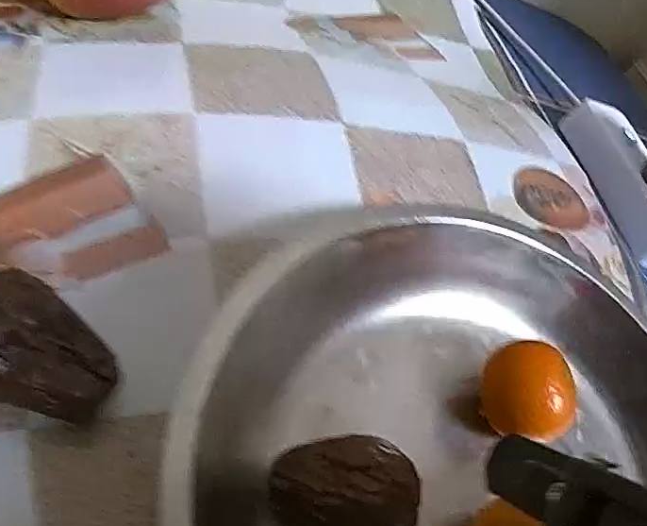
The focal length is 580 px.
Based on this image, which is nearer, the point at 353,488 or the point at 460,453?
the point at 353,488

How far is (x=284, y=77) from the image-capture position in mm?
263

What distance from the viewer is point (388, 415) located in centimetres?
19.1

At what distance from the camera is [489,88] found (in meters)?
0.350

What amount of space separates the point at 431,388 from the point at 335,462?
0.211 feet

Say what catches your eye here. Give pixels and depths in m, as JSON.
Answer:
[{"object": "steel bowl", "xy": [608, 296], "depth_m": 0.227}, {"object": "dark wrinkled fruit", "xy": [343, 492], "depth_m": 0.145}]

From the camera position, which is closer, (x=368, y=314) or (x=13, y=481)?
(x=13, y=481)

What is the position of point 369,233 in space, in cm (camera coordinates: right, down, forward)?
(1.5, -1.0, 19.4)

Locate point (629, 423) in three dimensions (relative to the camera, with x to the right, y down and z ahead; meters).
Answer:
(0.135, 0.064, 0.222)

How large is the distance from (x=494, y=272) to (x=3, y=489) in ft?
0.622

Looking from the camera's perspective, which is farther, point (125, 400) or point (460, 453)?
point (460, 453)

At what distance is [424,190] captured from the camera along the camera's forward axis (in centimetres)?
25.3

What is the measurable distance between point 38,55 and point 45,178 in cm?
8.1

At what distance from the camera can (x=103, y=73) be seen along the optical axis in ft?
0.760

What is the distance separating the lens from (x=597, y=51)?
502mm

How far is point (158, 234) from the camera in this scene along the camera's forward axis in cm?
19.6

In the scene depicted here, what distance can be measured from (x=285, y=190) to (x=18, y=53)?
14.3cm

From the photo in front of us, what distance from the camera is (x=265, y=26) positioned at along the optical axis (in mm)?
299
